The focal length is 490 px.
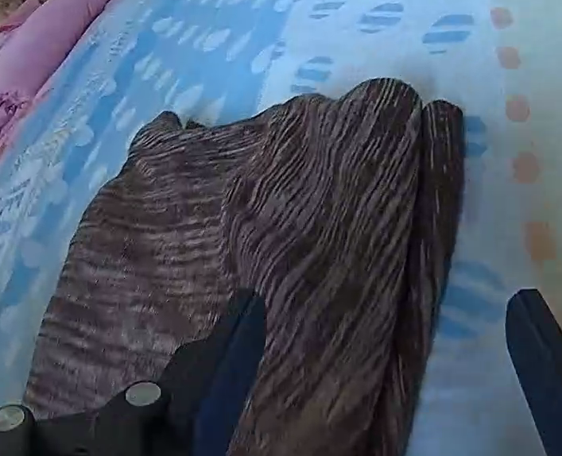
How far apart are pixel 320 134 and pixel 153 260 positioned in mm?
103

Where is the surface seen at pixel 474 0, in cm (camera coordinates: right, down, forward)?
(10.0, -12.1, 22.4)

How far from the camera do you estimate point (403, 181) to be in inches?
6.88

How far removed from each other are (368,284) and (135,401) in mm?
99

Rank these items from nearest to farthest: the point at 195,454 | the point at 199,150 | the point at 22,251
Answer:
the point at 195,454, the point at 199,150, the point at 22,251

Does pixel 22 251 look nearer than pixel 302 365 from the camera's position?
No

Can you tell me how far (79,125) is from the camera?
0.576 metres

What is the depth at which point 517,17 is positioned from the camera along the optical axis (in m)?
0.198

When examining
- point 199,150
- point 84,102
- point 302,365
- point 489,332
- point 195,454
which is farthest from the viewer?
point 84,102

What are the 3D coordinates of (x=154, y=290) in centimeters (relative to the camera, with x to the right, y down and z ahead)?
(-6.0, 3.0, 22.5)

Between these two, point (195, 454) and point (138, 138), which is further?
point (138, 138)

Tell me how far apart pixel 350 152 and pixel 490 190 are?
0.059 meters

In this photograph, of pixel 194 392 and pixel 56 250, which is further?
pixel 56 250

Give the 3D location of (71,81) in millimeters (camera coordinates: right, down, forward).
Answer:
(-387, -246, 798)

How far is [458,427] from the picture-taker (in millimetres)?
128

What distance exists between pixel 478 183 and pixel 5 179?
788mm

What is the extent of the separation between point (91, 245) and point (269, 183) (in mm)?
117

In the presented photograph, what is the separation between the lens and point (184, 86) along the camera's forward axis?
407 millimetres

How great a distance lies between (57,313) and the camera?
0.796 ft

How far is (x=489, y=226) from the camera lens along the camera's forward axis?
0.155 m

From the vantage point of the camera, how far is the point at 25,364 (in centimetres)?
35.4

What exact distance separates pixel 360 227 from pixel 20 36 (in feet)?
4.293

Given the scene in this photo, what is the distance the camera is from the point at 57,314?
0.794ft
